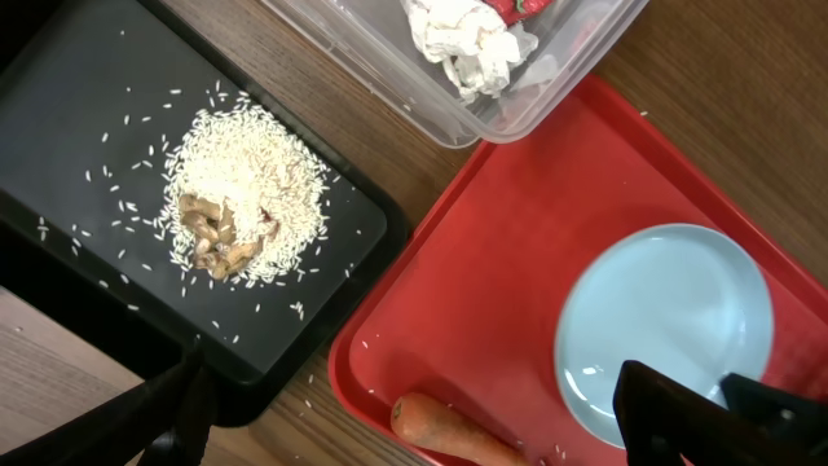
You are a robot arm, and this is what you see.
Measured from the fingertips in the gripper frame, the carrot lies 0.4 inches right, 7.0 inches down and 5.3 inches forward.
To center on the light blue plate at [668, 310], the arm must translate right.
Projected onto the approach axis, the distance from the fingertips to the light blue plate comes to 8.3 inches.
